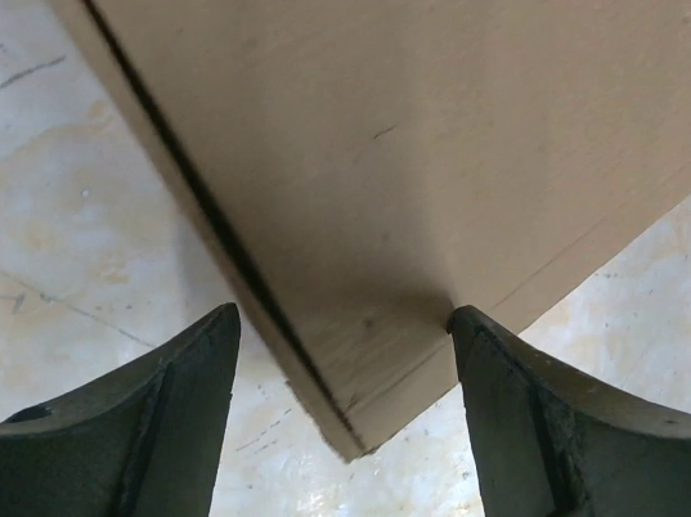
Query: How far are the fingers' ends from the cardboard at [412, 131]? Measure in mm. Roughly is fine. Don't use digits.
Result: fifty-six millimetres
